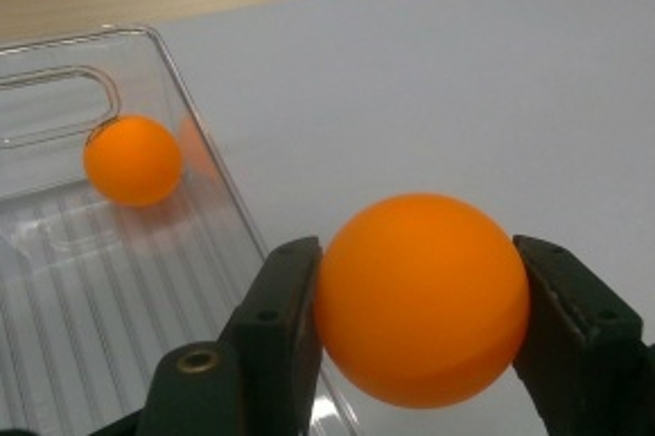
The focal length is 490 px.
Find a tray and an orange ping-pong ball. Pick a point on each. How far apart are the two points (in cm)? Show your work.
Tray: at (53, 285), depth: about 20.6 cm
Orange ping-pong ball: at (134, 154), depth: about 20.4 cm
Difference across the image: about 6.5 cm
Depth difference = 20.6 - 20.4 = 0.2 cm
Total distance = sqrt(difference across the image^2 + depth difference^2) = sqrt(6.5^2 + 0.2^2) = 6.5 cm
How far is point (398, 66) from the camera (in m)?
0.318
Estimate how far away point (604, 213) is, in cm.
28.2
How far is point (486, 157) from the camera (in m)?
0.290
